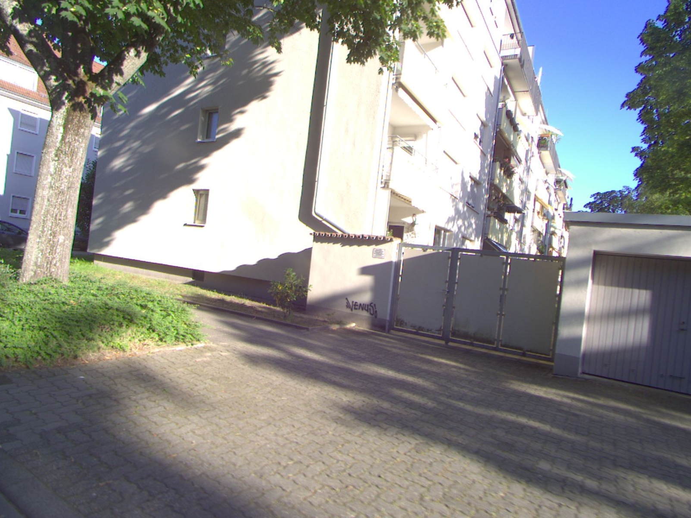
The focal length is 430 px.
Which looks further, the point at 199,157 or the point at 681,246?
the point at 199,157

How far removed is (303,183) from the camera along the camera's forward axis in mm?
12270

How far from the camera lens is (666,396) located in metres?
5.95

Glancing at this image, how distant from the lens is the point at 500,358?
771cm

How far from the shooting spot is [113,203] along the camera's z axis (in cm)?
1704

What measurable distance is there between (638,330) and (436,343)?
11.5ft

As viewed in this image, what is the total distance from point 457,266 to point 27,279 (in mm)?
7055

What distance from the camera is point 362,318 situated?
9.47m

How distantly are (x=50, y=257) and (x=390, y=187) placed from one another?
7.77 metres

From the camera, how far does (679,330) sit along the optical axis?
6157 millimetres

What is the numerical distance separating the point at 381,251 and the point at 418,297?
1.25 metres

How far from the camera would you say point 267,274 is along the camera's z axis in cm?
1275

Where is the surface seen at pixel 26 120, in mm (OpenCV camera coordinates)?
(-23286, -9737, 31928)

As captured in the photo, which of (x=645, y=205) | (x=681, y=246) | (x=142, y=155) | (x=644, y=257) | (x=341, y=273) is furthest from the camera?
(x=645, y=205)

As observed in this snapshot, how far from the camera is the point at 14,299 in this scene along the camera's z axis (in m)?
4.83

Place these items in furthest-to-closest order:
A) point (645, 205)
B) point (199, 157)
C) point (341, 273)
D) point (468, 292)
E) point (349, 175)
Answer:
point (645, 205), point (199, 157), point (349, 175), point (341, 273), point (468, 292)

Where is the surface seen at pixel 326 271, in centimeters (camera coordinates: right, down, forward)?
(-45, 30, 1014)

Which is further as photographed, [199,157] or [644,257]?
[199,157]

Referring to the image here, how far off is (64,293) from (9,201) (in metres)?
33.9

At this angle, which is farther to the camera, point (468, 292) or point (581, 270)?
point (468, 292)

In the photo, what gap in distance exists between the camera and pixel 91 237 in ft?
58.0

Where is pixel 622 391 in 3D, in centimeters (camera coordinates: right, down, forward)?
(394, 182, 594)

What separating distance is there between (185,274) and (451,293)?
1003cm
